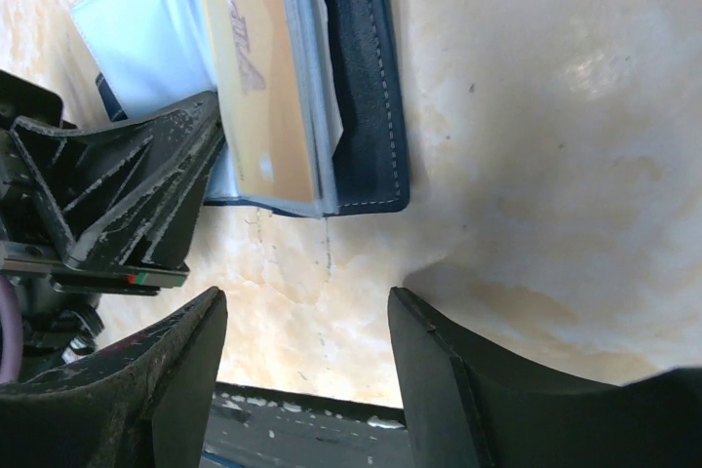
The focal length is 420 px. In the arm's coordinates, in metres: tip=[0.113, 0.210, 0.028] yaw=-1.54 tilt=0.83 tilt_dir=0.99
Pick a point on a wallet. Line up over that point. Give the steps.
Wallet: at (370, 166)
Where the gripper would land: (349, 271)
Gap right in the picture ≈ 0.011 m
Gap up in the picture ≈ 0.046 m
Picture right, in the arm's axes = (cos(yaw), sin(yaw)) = (cos(-1.54), sin(-1.54)) = (0.031, -1.000)
Picture up, in the arm's axes = (-sin(yaw), cos(yaw)) = (1.000, 0.031)
Move = gap right × picture right + gap up × picture up = 0.011 × (0.031, -1.000) + 0.046 × (1.000, 0.031) = (0.046, -0.010) m
Goal = tip + move = (0.113, 0.210) + (0.046, -0.010) = (0.159, 0.200) m
Distance to move = √(0.046² + (-0.010)²) = 0.047 m
Lined up before the move (within 0.02 m)? 0.047 ≥ 0.02, so no
